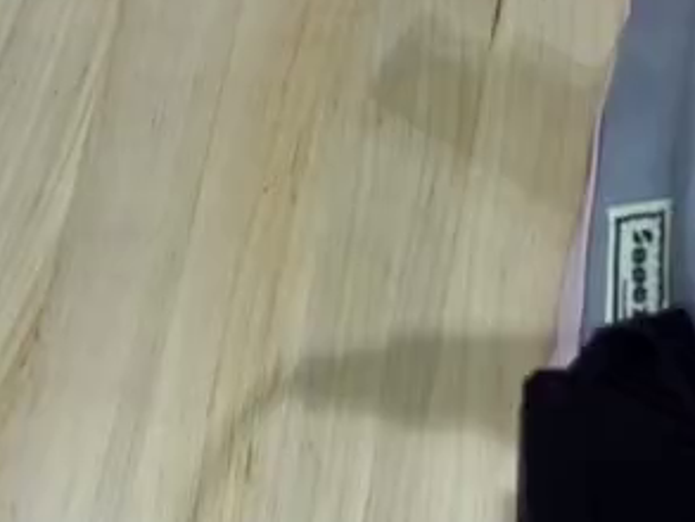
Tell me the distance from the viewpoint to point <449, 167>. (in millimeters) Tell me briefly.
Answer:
Maybe 289 millimeters.
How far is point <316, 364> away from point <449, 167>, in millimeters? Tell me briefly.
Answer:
~78 millimeters
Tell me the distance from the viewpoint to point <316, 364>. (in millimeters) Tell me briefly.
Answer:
Depth: 287 millimeters.
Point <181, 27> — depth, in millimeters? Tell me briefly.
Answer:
About 326 millimeters.
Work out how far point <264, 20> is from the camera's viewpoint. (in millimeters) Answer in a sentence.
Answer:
Point <264, 20> sits about 318 millimeters away.
